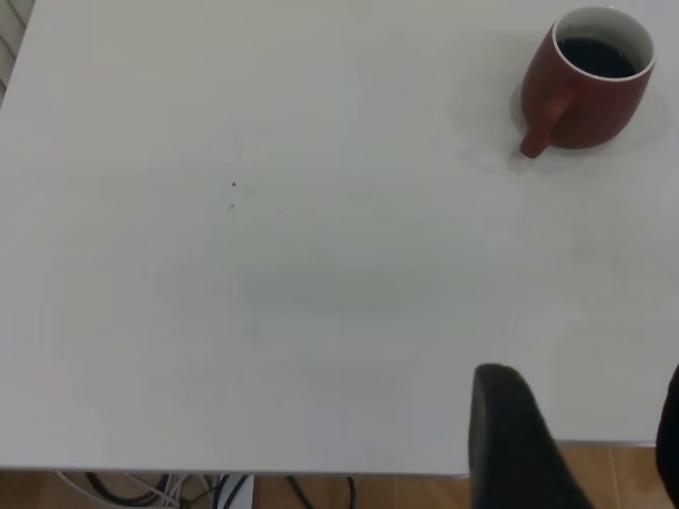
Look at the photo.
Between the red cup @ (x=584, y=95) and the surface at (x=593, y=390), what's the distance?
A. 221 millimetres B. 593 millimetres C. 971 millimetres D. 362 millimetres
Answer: A.
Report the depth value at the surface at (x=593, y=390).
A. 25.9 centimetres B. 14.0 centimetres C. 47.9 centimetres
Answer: C.
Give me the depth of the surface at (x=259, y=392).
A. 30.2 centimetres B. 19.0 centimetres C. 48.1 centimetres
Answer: C.
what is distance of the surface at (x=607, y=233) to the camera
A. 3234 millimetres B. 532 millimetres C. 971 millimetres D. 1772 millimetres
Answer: B.
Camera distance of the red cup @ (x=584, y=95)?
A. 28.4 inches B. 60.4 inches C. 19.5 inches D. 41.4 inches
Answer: C.
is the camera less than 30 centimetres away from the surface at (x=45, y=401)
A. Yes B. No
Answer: B.
